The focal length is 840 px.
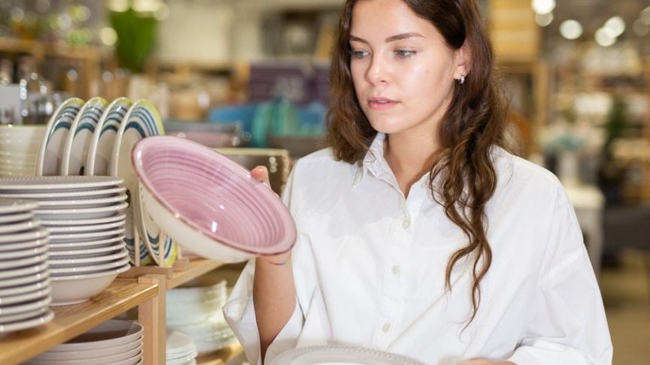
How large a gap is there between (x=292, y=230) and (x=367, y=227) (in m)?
0.28

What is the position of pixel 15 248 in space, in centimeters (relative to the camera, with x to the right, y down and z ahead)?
(-43, 9, 115)

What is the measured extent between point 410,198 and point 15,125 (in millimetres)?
902

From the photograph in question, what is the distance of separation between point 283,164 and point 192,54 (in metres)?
9.01

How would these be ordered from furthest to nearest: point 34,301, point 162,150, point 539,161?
point 539,161, point 162,150, point 34,301

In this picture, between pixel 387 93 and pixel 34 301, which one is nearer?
pixel 34 301

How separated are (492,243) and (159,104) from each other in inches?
82.6

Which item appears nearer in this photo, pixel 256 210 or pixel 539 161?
pixel 256 210

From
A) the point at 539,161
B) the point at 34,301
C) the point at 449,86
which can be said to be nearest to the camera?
the point at 34,301

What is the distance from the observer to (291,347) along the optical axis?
1703 millimetres

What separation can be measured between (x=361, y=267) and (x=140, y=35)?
14.7 ft

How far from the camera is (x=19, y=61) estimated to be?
19.6ft

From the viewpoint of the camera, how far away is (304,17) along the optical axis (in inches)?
478

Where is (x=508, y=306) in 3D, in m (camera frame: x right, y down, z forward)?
(0.35, 0.24, 1.60)

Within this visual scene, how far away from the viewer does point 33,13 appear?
686 cm

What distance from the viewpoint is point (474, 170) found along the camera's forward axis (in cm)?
165

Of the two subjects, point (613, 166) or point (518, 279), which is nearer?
point (518, 279)

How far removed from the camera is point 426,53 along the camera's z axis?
5.28ft

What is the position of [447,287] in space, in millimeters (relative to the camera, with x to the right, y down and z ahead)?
(231, 199, 1586)

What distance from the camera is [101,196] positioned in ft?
4.53

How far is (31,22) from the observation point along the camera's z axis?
21.4ft

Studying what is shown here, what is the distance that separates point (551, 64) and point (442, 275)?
10.4 metres

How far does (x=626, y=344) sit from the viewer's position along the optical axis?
633cm
